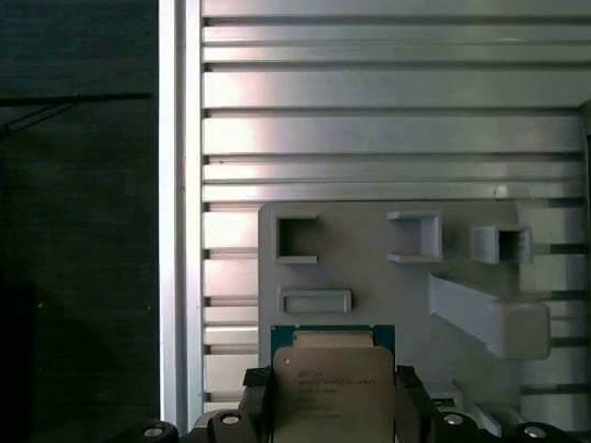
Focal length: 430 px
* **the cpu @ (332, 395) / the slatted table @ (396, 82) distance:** 11 inches
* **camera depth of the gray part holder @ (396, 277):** 14 inches
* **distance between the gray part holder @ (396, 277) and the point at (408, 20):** 9 inches
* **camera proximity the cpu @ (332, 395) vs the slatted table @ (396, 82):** The cpu
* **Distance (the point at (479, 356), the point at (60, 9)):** 56 inches
